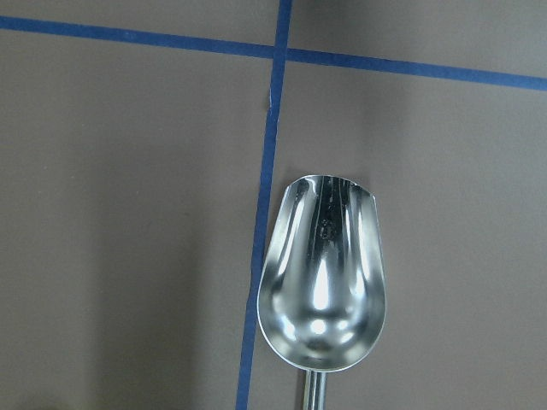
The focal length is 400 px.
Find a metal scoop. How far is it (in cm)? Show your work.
Location: (323, 277)
Endpoints: (258, 288), (385, 298)
Apparent span = sqrt((385 - 258)^2 + (298 - 288)^2) = 127 px
Physical span ≈ 10.2 cm
Depth = focal length * physical span / apparent span = 400 * 10.2 / 127 = 32.1 cm
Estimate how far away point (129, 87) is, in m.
0.321
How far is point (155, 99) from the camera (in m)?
0.322
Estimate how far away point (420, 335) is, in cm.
34.3
